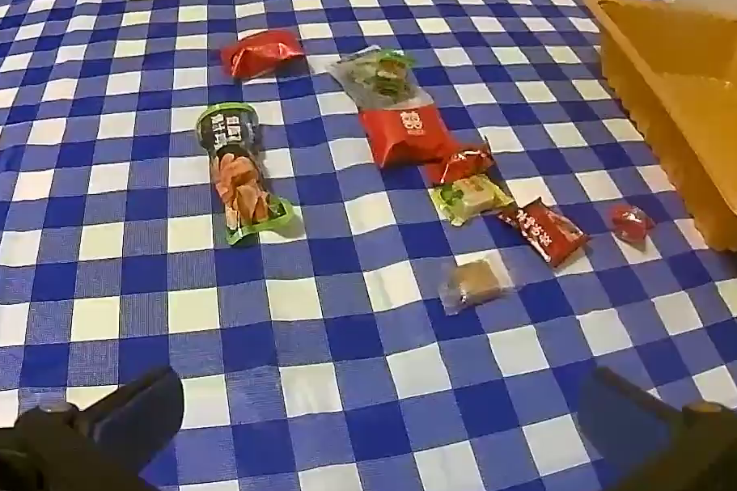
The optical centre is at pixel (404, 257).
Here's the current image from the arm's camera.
- How many cm is the red sachet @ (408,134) from the camera along each axis? The axes are x right, y up, z backward; give signed x, y, z.
= (1.8, 5.7, -38.8)
- Give the small red candy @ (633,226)'s coordinates in the camera frame, in cm, with axes x right, y up, z backward.
= (16.1, -0.2, -36.1)
